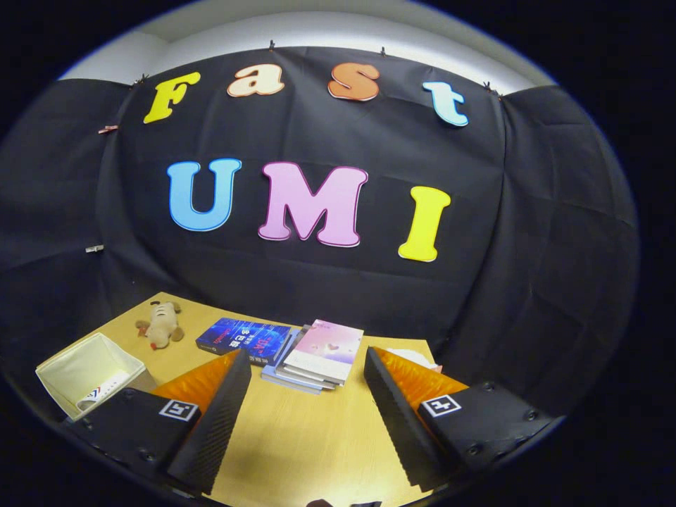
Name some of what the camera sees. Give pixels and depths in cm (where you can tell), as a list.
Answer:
- blue book [243,337]: 59.6 cm
- open cream fabric box [88,374]
- small plush toy [160,325]: 54.3 cm
- wooden table [303,437]

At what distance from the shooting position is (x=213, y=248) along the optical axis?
829mm

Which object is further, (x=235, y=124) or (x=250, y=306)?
(x=250, y=306)

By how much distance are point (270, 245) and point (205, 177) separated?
411mm

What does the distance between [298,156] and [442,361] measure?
123.8cm

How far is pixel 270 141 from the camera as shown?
2.353 ft

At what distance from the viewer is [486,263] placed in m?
0.848

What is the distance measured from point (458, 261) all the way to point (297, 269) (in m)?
0.645

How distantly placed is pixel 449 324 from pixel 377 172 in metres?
0.815

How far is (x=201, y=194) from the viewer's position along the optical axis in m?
0.765

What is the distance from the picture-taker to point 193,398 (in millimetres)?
68

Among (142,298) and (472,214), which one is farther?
(142,298)

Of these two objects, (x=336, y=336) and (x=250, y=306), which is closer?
(x=336, y=336)

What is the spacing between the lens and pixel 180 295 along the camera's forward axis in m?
0.923

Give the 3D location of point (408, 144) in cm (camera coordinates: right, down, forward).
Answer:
(26.9, -45.3, 73.2)

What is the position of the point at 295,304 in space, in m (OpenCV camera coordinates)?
(-0.167, 0.233, 0.885)

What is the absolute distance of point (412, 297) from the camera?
2.922 feet

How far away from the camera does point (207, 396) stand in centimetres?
7.2
